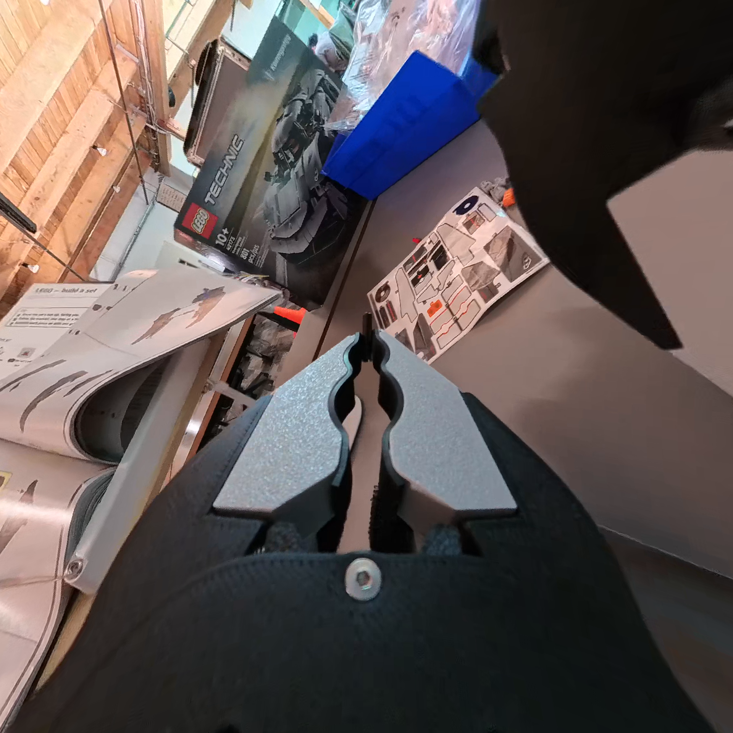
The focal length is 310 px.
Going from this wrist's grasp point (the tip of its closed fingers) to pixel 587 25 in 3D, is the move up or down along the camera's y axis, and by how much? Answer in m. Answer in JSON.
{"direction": "up", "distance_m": 0.038}

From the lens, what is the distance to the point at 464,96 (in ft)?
1.094

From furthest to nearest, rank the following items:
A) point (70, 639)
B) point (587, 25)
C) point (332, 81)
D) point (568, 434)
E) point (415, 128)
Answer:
point (332, 81) > point (415, 128) > point (70, 639) > point (568, 434) > point (587, 25)

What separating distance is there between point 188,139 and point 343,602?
3.219 feet

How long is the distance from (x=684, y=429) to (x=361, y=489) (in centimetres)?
22.2

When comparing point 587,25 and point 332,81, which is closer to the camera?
point 587,25

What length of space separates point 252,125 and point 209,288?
1.076 feet

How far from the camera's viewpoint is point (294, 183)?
534mm

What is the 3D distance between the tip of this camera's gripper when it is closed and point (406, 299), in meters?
0.189

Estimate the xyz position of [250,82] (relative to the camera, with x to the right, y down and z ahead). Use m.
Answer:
(-0.183, -0.448, 0.484)

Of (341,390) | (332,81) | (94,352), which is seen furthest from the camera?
(332,81)

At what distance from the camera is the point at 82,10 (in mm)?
3473

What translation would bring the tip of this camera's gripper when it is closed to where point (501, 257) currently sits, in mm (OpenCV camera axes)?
(104, -69, 85)

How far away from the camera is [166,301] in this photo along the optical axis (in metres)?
0.349

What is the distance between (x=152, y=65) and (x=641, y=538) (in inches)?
290.86

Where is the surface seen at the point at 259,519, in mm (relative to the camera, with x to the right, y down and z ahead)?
(-21, 31, 62)

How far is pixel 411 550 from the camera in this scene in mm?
209

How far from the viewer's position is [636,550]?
0.387 feet

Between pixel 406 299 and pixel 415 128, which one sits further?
pixel 415 128

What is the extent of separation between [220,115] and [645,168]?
940 mm

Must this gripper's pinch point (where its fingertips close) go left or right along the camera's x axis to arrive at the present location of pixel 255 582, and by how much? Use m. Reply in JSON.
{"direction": "left", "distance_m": 0.018}

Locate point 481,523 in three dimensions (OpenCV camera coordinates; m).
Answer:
(0.023, 0.031, 0.061)

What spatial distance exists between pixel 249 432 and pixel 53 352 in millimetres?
391

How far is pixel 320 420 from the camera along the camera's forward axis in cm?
8.5

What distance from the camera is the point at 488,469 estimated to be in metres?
0.072

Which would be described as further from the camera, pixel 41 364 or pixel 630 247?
pixel 41 364

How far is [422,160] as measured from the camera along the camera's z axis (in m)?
0.444
